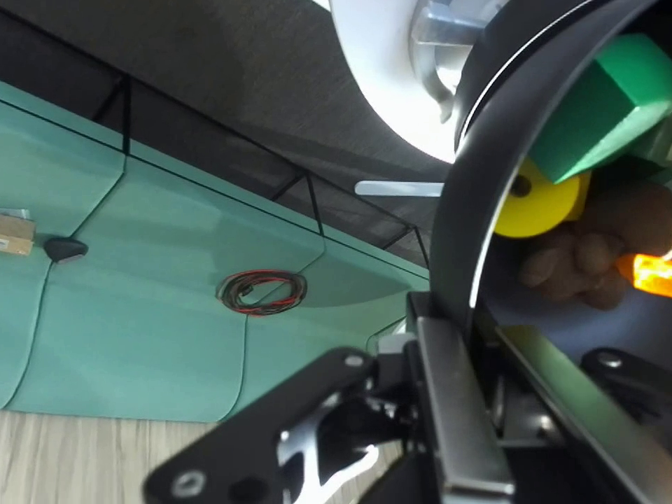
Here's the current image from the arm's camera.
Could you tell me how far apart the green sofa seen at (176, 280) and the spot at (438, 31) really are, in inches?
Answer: 66.5 inches
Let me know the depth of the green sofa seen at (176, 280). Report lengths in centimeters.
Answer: 183.5 centimeters
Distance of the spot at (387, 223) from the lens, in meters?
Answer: 2.513 meters
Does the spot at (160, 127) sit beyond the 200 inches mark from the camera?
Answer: no
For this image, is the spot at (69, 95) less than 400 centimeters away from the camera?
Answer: yes
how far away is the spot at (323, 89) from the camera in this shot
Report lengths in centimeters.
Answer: 178.7 centimeters
